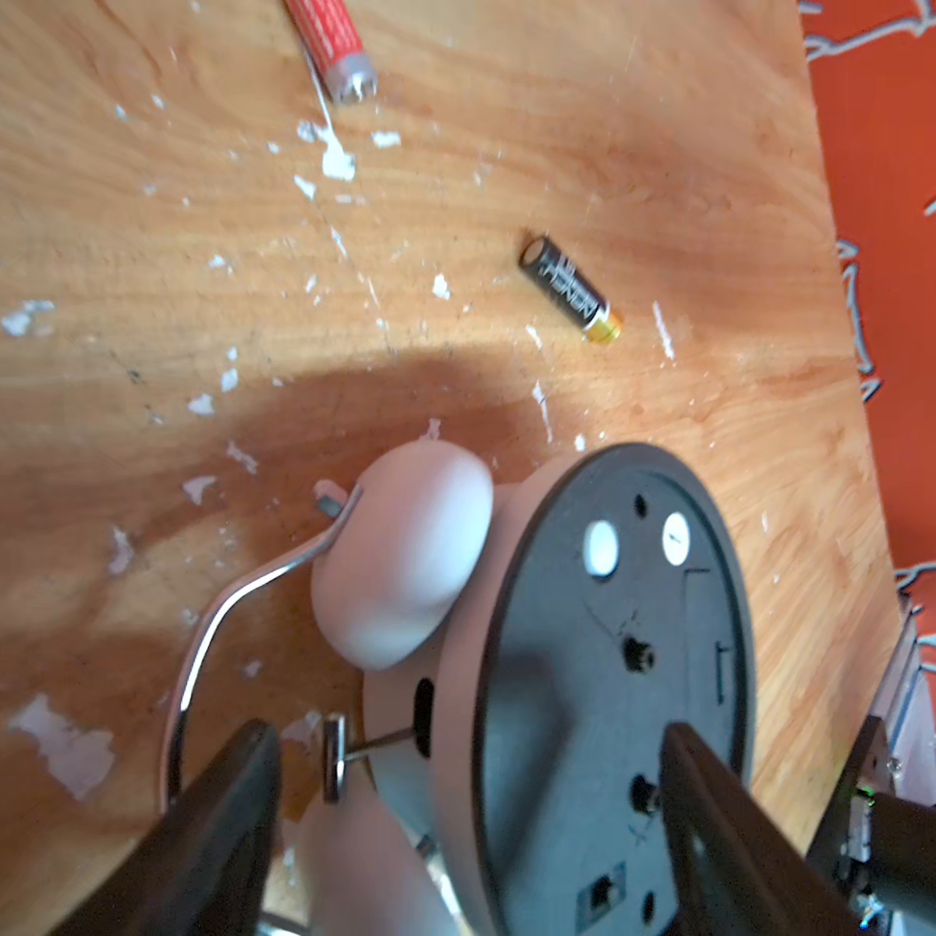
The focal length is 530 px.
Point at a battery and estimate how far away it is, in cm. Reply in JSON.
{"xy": [545, 264], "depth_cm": 18.5}
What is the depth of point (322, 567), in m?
0.112
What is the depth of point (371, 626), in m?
0.104
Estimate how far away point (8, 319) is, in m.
0.095
